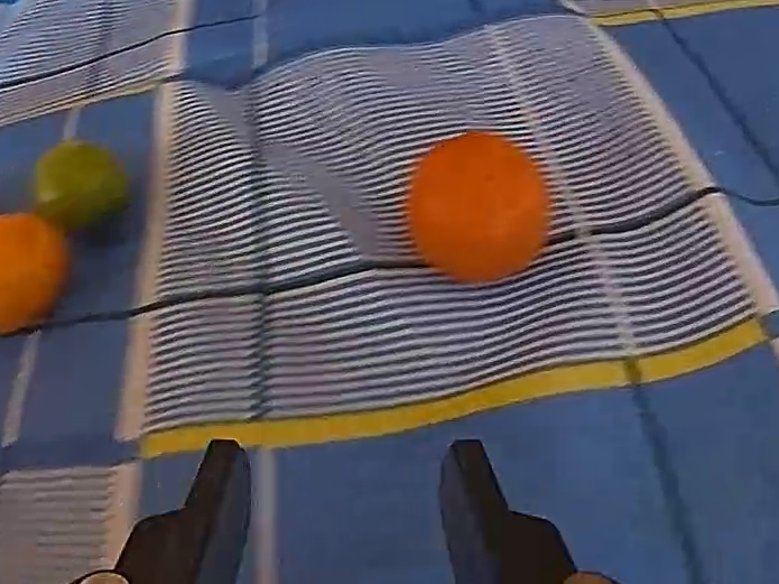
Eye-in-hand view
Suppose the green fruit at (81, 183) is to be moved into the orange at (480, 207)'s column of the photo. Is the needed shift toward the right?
yes
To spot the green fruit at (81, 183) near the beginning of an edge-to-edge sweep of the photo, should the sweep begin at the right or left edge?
left
